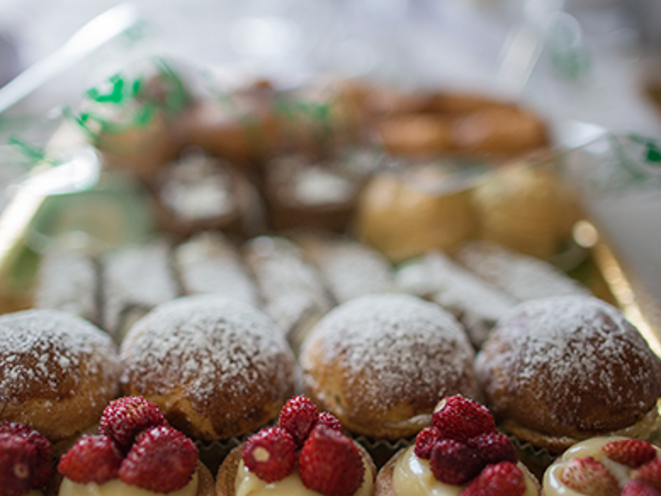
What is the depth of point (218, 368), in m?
0.283
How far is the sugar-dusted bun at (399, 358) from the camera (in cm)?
28.5
